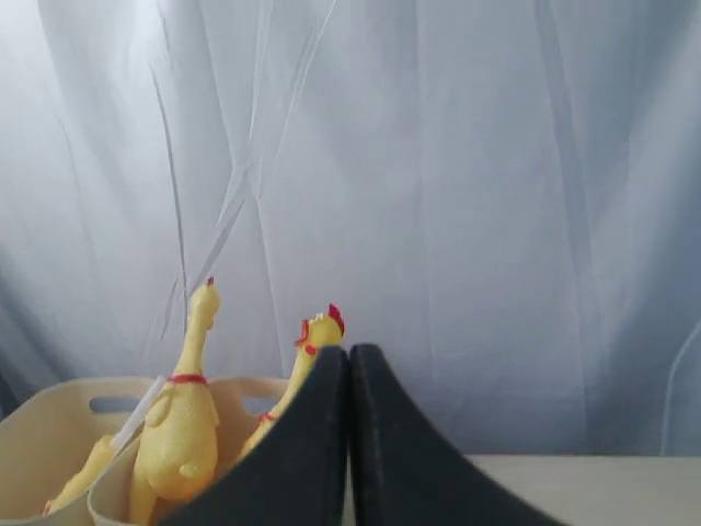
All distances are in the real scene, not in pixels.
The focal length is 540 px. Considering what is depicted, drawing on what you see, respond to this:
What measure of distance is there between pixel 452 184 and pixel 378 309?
0.755ft

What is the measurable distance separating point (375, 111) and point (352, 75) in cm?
5.8

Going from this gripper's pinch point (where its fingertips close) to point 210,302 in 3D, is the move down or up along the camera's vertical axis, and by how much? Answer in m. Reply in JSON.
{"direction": "down", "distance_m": 0.054}

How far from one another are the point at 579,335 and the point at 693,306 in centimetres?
15.6

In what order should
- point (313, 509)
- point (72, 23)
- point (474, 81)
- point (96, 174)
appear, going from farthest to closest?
1. point (96, 174)
2. point (72, 23)
3. point (474, 81)
4. point (313, 509)

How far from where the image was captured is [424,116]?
0.740 m

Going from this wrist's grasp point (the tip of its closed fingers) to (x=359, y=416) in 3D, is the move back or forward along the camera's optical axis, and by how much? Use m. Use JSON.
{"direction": "back", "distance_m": 0.031}

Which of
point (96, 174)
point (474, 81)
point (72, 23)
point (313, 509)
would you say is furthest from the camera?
point (96, 174)

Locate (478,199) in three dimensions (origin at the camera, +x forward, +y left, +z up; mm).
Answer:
(767, -184, 57)

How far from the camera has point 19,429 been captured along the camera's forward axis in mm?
689

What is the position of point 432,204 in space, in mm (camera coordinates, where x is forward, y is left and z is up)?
(781, -121, 52)

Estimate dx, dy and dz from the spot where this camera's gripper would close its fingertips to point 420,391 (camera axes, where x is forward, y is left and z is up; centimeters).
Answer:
(76.3, -11.7, -21.5)

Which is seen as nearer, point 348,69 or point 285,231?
point 348,69

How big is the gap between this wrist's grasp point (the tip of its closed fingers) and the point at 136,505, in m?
0.578

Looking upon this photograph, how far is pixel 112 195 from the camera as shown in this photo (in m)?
0.870

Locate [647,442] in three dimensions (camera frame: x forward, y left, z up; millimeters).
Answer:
(848, -466, -314)

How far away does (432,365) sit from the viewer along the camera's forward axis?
86.5cm

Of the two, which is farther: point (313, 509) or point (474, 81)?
point (474, 81)

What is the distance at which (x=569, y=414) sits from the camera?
852mm

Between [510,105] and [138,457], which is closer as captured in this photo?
[138,457]

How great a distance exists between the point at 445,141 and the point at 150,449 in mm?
528

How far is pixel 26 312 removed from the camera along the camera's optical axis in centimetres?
98.0

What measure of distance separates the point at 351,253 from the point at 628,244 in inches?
15.41

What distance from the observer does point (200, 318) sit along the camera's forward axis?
0.718 metres

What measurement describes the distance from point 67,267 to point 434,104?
0.672m

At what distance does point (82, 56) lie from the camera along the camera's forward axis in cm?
80.5

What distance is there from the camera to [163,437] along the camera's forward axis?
59.9 cm
